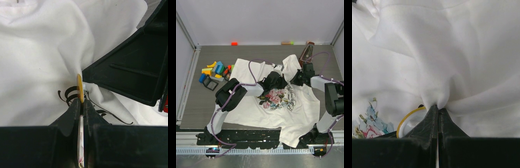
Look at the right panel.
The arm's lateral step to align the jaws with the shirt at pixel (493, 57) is 4.2 cm to the right.
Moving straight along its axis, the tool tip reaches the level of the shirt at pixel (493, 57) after 1.8 cm.
